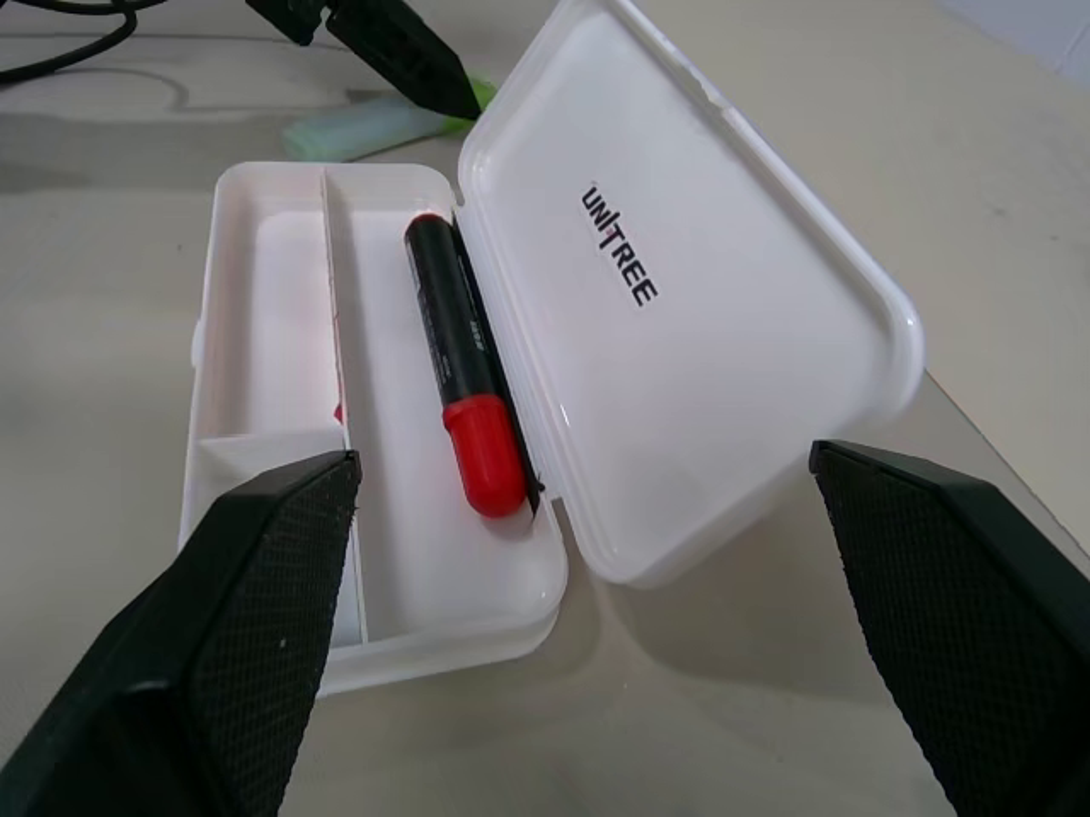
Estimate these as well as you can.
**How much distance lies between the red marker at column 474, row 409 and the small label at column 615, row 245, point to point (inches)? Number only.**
2.4

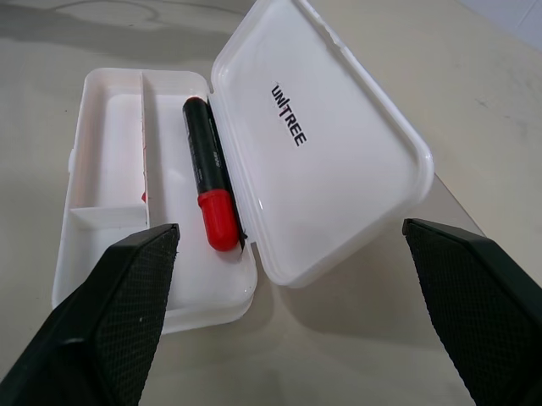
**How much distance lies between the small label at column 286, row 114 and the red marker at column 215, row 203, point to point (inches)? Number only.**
2.5

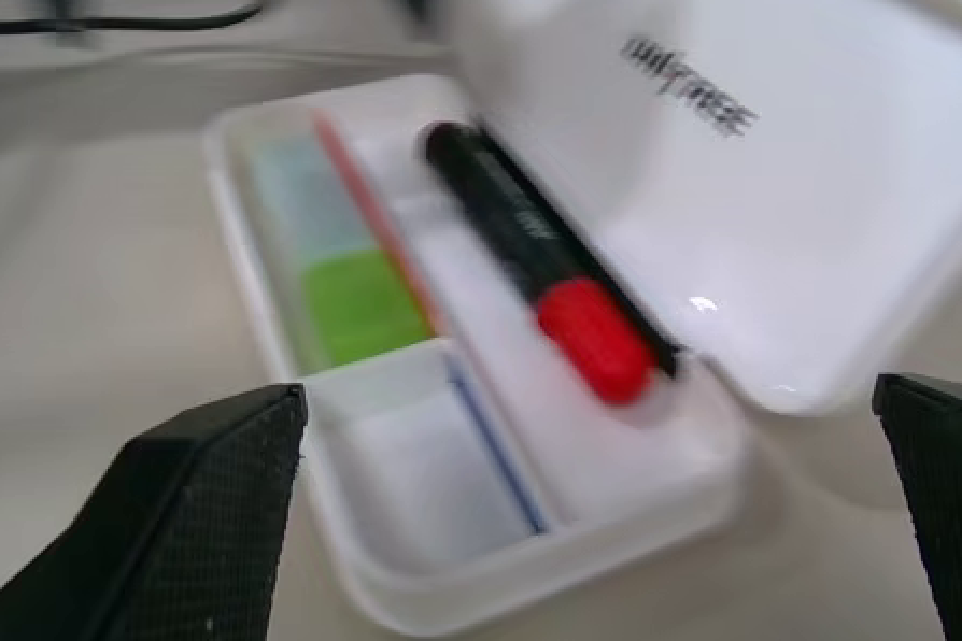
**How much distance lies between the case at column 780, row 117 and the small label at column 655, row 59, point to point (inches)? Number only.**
1.9

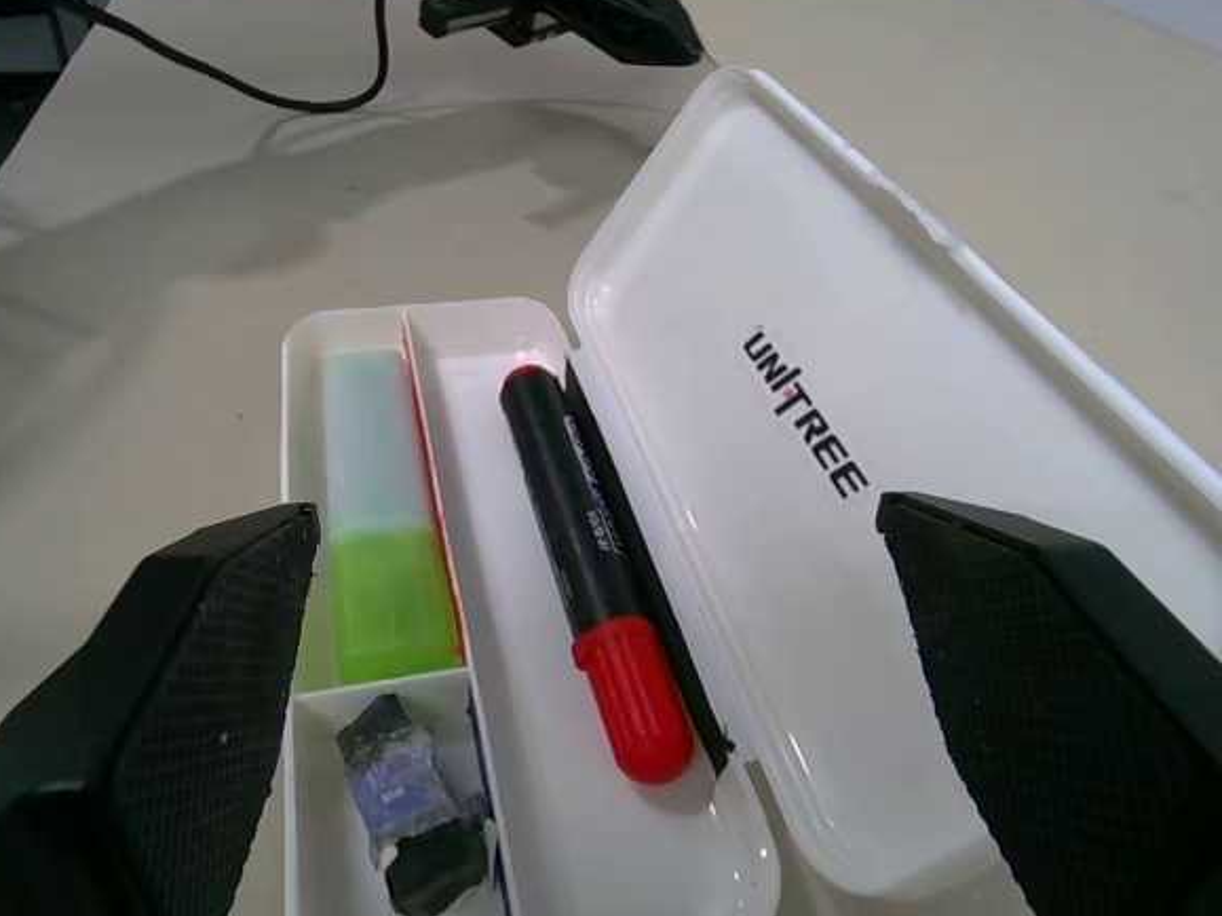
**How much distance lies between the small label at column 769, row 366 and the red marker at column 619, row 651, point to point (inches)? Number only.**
2.9

